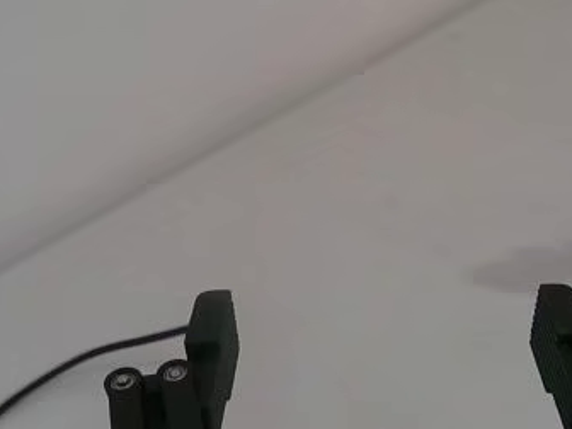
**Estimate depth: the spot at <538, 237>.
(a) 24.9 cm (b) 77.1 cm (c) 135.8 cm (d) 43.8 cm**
d

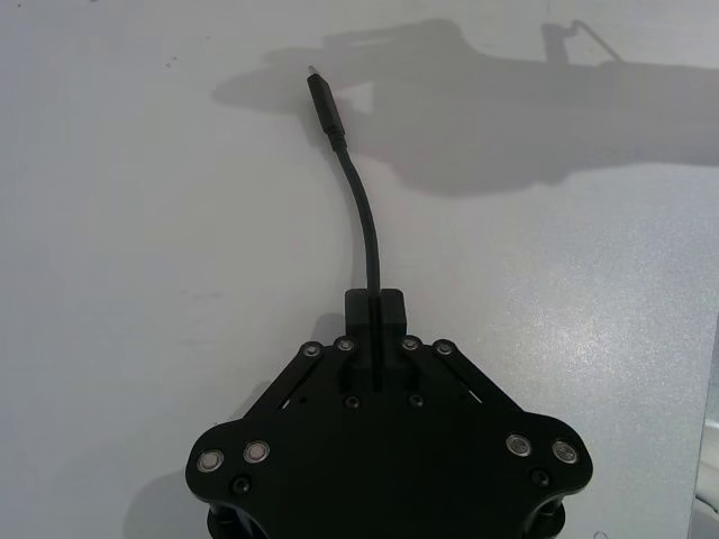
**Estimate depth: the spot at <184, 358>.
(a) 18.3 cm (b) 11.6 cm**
a

